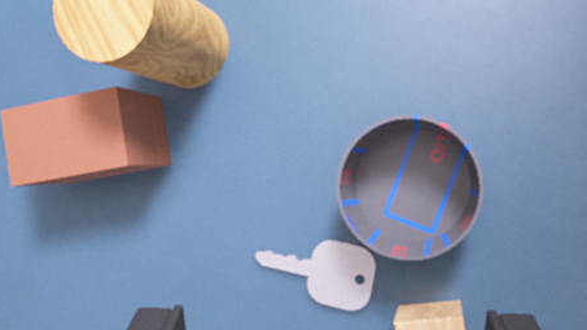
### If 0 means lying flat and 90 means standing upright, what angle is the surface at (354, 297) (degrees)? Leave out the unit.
0

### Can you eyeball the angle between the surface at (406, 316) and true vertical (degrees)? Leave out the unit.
1

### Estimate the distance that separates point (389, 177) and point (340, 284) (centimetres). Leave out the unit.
4

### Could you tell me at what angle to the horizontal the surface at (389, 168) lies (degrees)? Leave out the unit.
0

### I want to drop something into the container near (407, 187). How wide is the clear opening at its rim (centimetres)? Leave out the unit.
4

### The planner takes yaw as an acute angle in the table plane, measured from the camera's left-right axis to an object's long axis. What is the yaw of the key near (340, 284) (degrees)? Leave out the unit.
11

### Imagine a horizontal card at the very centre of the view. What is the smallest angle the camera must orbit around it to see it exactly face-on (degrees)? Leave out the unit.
15

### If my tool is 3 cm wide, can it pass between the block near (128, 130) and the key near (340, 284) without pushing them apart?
yes

